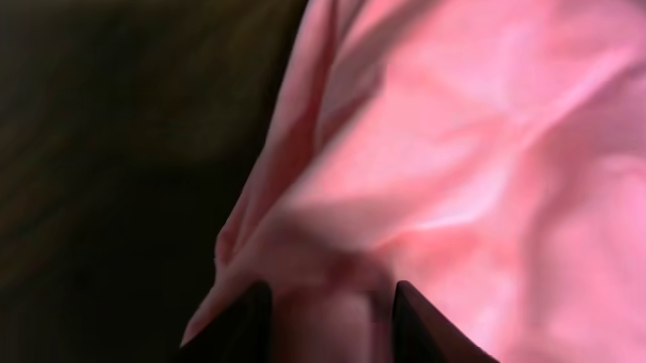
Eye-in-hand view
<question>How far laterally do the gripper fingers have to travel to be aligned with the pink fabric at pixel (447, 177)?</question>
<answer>Should be 4.8 centimeters right.</answer>
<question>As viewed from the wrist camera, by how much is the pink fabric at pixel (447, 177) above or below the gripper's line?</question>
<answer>It's 1.8 centimeters up.</answer>
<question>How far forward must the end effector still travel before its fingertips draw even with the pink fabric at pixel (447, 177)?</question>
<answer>Estimated 4.4 centimeters.</answer>
